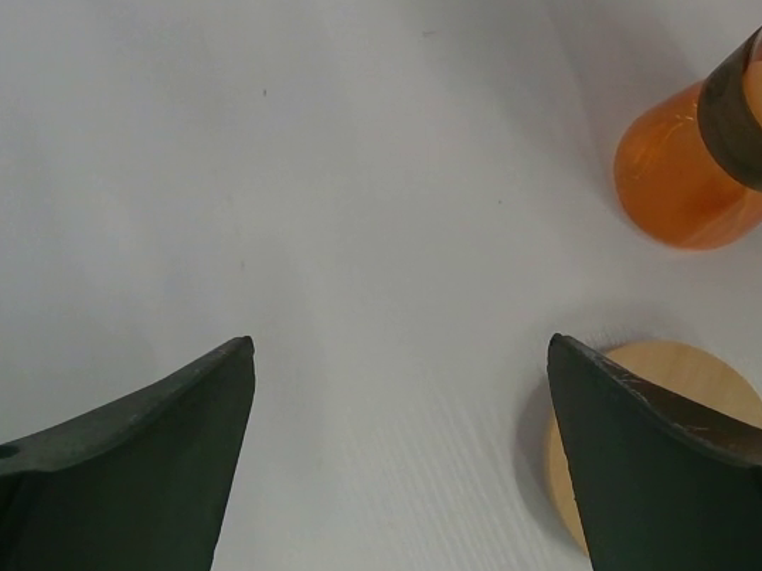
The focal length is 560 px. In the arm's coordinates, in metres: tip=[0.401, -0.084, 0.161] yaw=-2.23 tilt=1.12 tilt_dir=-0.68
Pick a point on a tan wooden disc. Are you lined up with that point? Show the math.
Tan wooden disc: pixel (680, 369)
Going straight down, the gripper lands at: (390, 380)
Offset right in the picture ≈ 0.147 m
Offset up in the picture ≈ 0.004 m
Picture right, in the arm's axes = (cos(yaw), sin(yaw)) = (cos(-2.23), sin(-2.23)) = (-0.612, -0.790)
Picture up, in the arm's axes = (-sin(yaw), cos(yaw)) = (0.790, -0.612)
Move = offset right × picture right + offset up × picture up = 0.147 × (-0.612, -0.790) + 0.004 × (0.790, -0.612) = (-0.087, -0.119) m
New position = tip + move = (0.401, -0.084) + (-0.087, -0.119) = (0.314, -0.203) m
Distance to move = √((-0.087)² + (-0.119)²) = 0.147 m
Lined up (within 0.02 m)? 0.147 ≥ 0.02, so no
